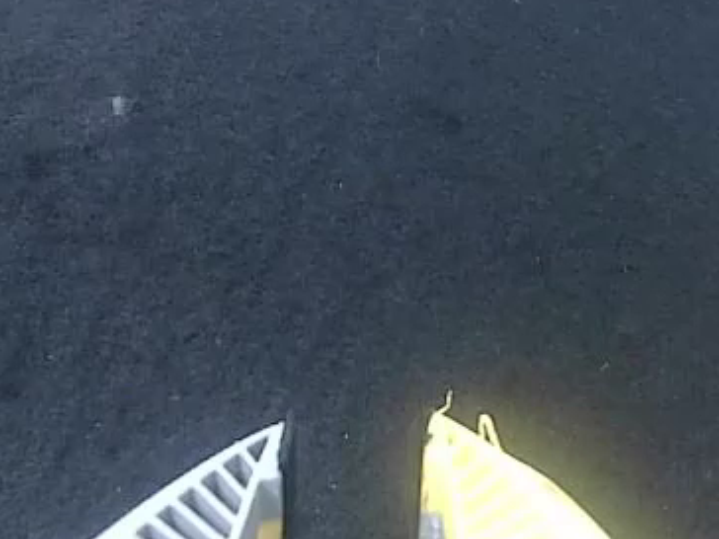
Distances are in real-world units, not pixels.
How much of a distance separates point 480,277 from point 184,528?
6.19 inches

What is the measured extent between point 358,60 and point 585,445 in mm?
149

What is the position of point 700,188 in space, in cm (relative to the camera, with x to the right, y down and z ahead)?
(10.2, -2.4, 26.6)

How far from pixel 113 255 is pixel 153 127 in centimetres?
5.0

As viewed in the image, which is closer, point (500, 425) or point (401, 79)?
point (500, 425)

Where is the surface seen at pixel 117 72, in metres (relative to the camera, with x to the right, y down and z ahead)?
(-0.077, -0.062, 0.287)

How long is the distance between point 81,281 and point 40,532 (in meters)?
0.068

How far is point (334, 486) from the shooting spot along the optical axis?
0.669 ft

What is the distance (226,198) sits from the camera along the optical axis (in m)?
0.256

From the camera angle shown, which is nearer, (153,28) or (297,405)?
(297,405)

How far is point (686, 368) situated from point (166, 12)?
0.203 metres

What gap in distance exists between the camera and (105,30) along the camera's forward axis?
300 mm

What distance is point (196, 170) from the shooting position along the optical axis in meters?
0.263

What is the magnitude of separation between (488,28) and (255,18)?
0.080 metres

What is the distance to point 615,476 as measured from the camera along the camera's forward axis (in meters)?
0.208

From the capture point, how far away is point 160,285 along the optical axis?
0.777 feet

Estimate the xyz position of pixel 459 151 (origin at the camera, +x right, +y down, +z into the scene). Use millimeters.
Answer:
(30, -36, 273)

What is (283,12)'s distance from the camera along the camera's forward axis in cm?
31.0

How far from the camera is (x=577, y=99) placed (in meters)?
0.288

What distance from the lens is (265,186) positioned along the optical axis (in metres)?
0.260
